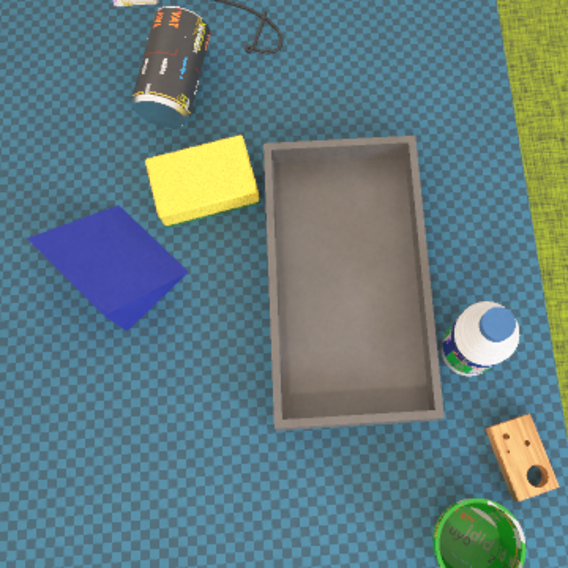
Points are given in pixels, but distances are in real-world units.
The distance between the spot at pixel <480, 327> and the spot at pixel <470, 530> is 0.219 m.
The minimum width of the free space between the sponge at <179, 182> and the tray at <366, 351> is 0.009 m.
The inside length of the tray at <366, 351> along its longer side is 0.290 m.
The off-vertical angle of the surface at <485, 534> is 90°.
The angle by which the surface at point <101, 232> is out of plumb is 50°.
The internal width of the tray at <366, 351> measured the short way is 0.151 m.
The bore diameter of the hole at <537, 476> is 0.022 m.
